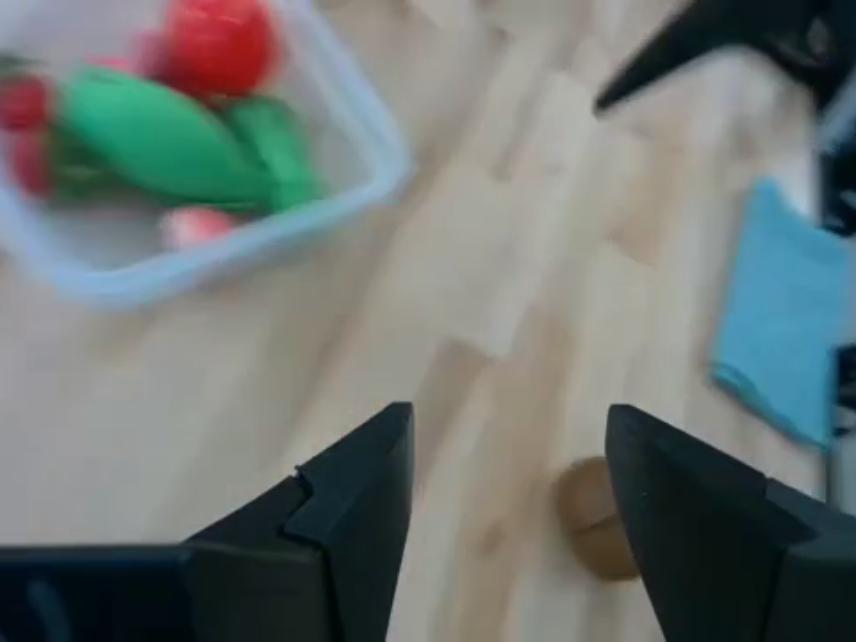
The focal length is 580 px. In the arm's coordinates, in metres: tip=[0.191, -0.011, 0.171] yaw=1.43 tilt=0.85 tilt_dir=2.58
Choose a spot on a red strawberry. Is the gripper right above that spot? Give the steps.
Red strawberry: pixel (16, 100)
Where the gripper would land: (306, 515)
Error right in the image ≈ -0.156 m
Error up in the image ≈ 0.172 m
Image right, in the arm's axes = (cos(yaw), sin(yaw)) = (cos(1.43), sin(1.43)) = (0.140, 0.990)
Image up, in the arm's axes = (-sin(yaw), cos(yaw)) = (-0.990, 0.140)
Move = error right × image right + error up × image up = -0.156 × (0.140, 0.990) + 0.172 × (-0.990, 0.140) = (-0.192, -0.130) m
Target = tip + move = (0.191, -0.011) + (-0.192, -0.130) = (-0.001, -0.141) m
Distance to move = √((-0.192)² + (-0.130)²) = 0.232 m
Lined up (within 0.02 m)? 0.232 ≥ 0.02, so no
